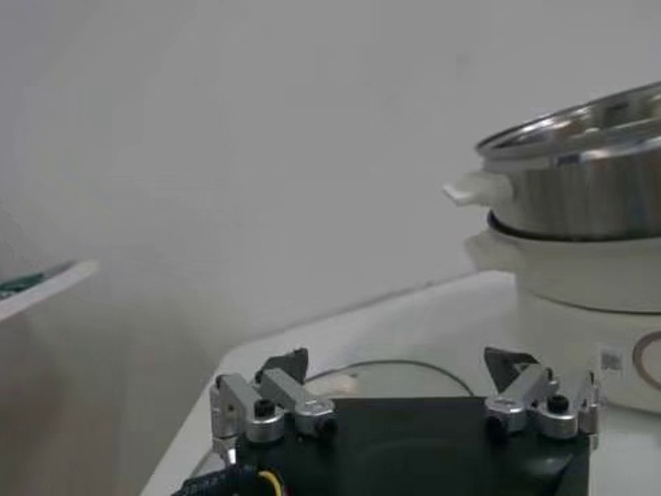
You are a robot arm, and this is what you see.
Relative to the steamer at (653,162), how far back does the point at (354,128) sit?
16.6 in

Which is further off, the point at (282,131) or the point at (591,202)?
the point at (282,131)

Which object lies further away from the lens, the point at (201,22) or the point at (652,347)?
the point at (201,22)

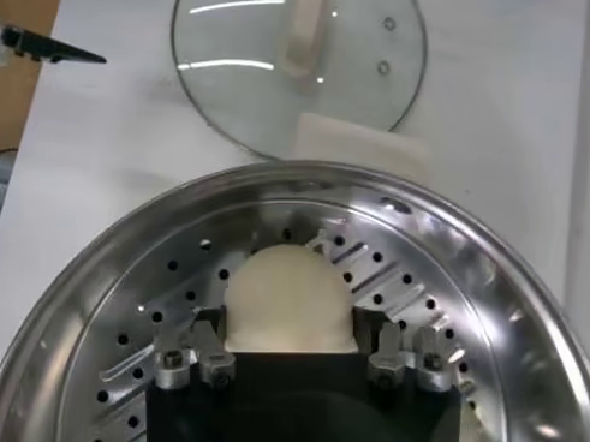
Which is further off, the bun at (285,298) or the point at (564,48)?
the point at (564,48)

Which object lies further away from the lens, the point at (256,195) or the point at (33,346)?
the point at (256,195)

